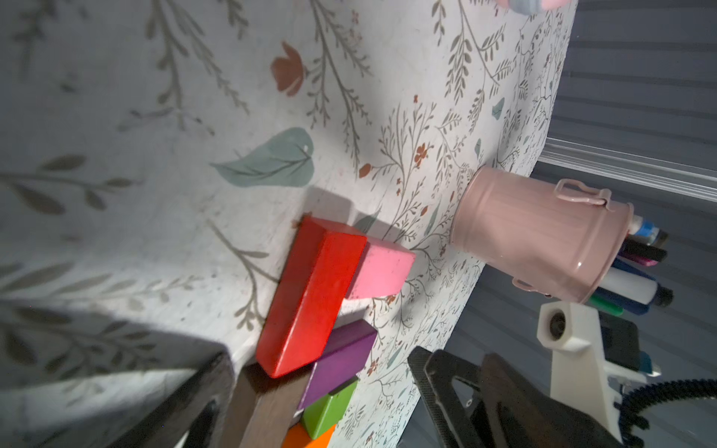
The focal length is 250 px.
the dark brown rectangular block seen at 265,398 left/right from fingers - 1.4 inches left
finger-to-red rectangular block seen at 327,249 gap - 1.7 inches
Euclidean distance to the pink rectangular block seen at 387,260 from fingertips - 2.0 inches
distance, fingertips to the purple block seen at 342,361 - 2.0 inches
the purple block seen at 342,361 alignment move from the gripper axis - 0.4 inches left, then 1.6 inches down
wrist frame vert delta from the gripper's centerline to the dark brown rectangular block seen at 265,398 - 0.5 inches down
